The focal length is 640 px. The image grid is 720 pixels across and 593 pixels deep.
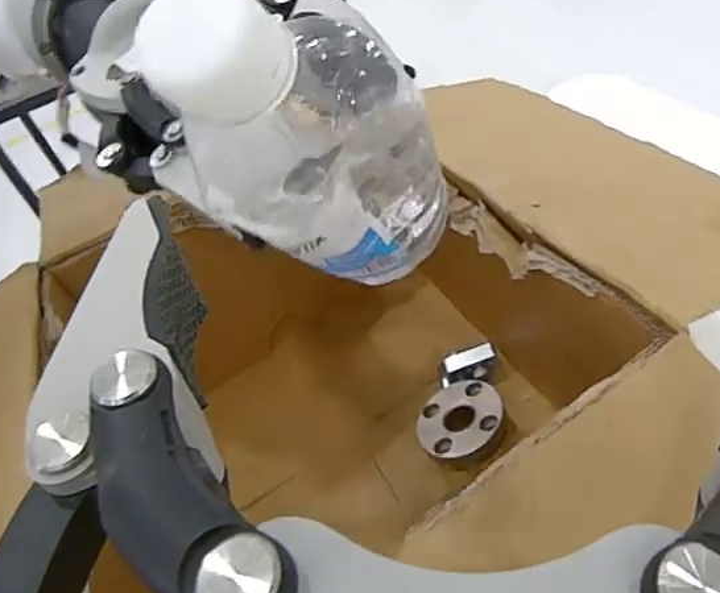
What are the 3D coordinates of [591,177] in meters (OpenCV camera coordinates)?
(0.115, -0.058, 0.320)

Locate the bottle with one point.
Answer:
[331, 164]

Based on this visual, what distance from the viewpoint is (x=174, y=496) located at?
90mm

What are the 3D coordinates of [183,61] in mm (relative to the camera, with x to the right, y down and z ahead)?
(-50, -61, 173)

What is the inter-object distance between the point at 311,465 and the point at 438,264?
6.07 inches

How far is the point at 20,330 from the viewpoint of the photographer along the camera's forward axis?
39.5 centimetres

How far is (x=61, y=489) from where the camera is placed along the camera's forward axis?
0.10 meters

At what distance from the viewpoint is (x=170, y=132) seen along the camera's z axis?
0.25 metres

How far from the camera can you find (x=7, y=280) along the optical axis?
0.44 metres

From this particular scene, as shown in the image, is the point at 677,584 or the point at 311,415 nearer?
the point at 677,584

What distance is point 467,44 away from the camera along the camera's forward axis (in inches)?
92.62

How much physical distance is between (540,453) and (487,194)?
5.76 inches

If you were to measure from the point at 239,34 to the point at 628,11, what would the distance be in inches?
94.02

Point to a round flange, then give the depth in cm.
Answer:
(463, 427), 42.2 cm

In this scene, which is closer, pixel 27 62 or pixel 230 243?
pixel 27 62

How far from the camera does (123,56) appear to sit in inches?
9.86

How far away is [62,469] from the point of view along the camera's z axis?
0.326 feet

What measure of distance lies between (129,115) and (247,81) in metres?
0.09

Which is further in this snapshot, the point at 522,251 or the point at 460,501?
the point at 522,251
